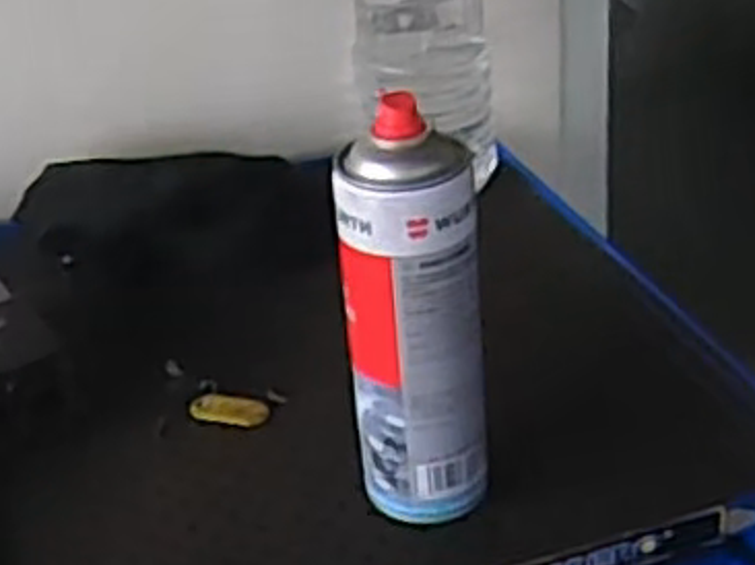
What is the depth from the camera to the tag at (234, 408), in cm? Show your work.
Opposite edges: (188, 404), (270, 416)
True span across the view ≈ 4.9 cm
Apparent span = √((270 − 188)² + (416 − 404)²) = 83 px
Focal length ≈ 1260 px
Distance = focal length × true span / apparent span = 1260 × 4.9 / 83 = 74.4 cm
